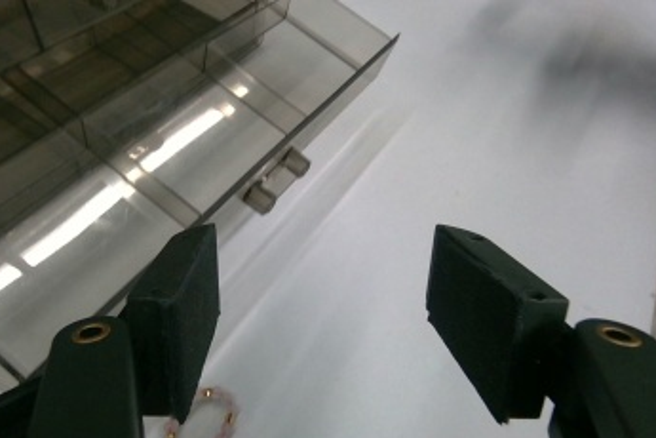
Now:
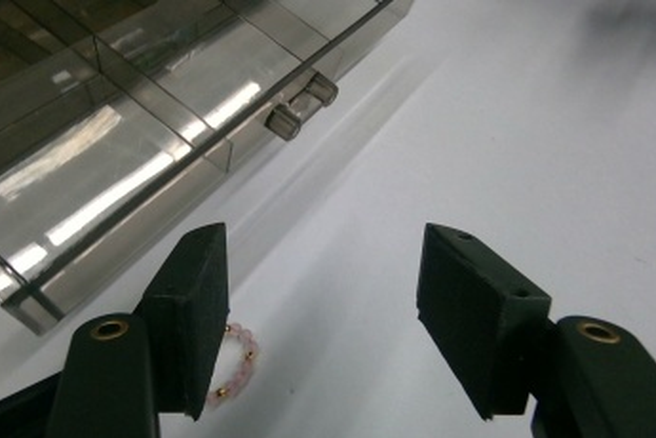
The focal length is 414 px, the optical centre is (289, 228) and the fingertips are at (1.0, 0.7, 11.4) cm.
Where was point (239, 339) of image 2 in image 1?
[219, 402]
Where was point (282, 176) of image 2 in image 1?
[259, 237]
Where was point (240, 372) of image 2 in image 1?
[220, 434]
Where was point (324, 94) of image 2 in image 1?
[298, 167]
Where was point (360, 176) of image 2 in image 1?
[333, 234]
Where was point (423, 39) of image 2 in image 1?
[392, 94]
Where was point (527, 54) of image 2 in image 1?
[488, 106]
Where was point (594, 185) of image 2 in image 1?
[548, 236]
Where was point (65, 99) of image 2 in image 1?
[55, 175]
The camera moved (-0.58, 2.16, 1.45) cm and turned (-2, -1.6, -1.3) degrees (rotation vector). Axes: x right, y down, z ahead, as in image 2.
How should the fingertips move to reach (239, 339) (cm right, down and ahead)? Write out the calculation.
Same point in image 1: (219, 402)
Lens distortion: small
Corrected for the turn = (219, 402) rotated by (2, 1.6, 1.3) degrees = (228, 383)
Parallax in y = 383 - 339 = 44 px
Pixels from centre = 383 - 228 = 155 px
Depth = (focal length · move down - pixels from centre · move ahead) / parallax = (414 · 2.16 - 155 · 1.45) / 44 = (894.24 - 224.75) / 44 = 669.49 / 44 = 15.2 cm
Right of the camera = (x - centre x) · depth / focal length = (239 - 289) · 15.2 / 414 = -1.8 cm
Down from the camera = (y - centre y) · depth / focal length = (339 - 228) · 15.2 / 414 = 4.1 cm
Offset = (right, down, depth) - fingertips = (-1.8, 4.1, 15.2) - (1.0, 0.7, 11.4) = (-2.8, 3.4, 3.8) cm
If I closed now, would that point be between the fingertips? no
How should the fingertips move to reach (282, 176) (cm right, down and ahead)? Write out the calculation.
Same point in image 1: (259, 237)
Lens distortion: small
Corrected for the turn = (259, 237) rotated by (2, 1.6, 1.3) degrees = (271, 222)
Parallax in y = 222 - 176 = 46 px
Pixels from centre = 222 - 228 = -6 px
Depth = (focal length · move down - pixels from centre · move ahead) / parallax = (414 · 2.16 - (-6) · 1.45) / 46 = (894.24 - (-8.7)) / 46 = 902.94 / 46 = 19.6 cm
Right of the camera = (x - centre x) · depth / focal length = (282 - 289) · 19.6 / 414 = -0.3 cm
Down from the camera = (y - centre y) · depth / focal length = (176 - 228) · 19.6 / 414 = -2.5 cm
Offset = (right, down, depth) - fingertips = (-0.3, -2.5, 19.6) - (1.0, 0.7, 11.4) = (-1.3, -3.2, 8.2) cm
If I closed now, would that point be between the fingertips? no
